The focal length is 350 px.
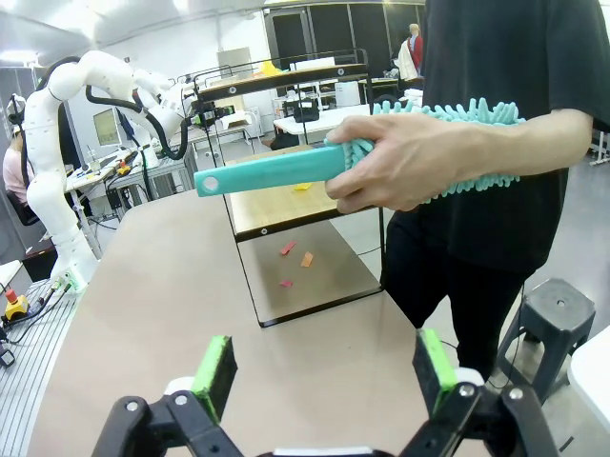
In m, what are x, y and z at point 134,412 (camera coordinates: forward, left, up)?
(0.089, 0.053, -0.055)

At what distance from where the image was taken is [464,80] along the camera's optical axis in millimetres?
504

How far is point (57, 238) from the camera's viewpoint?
0.872 m

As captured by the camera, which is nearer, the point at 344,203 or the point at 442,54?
the point at 344,203

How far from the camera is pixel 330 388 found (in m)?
0.391

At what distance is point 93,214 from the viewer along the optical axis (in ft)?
8.021

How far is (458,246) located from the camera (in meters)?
0.644

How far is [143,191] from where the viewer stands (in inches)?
102.66

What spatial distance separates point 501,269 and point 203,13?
6435 mm

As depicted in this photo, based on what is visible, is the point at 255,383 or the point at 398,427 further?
the point at 255,383

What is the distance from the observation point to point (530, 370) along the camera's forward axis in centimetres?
111.4

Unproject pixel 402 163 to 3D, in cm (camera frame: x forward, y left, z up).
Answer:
(28.2, -8.5, 6.2)

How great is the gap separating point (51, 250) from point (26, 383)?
5.794 feet

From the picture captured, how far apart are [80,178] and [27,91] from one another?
3709mm

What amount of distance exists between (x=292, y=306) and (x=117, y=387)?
0.306 metres

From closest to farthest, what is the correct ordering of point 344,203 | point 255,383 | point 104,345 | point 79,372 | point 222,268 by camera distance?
point 344,203, point 255,383, point 79,372, point 104,345, point 222,268

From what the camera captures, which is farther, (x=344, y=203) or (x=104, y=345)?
(x=104, y=345)

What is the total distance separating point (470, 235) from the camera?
61.2 centimetres

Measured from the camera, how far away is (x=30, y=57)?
3820mm

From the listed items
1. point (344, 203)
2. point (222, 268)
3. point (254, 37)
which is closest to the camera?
point (344, 203)

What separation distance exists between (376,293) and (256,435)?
0.289 metres

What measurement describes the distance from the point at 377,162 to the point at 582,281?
2.084 m

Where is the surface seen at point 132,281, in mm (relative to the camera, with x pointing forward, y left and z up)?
(691, 374, -100)
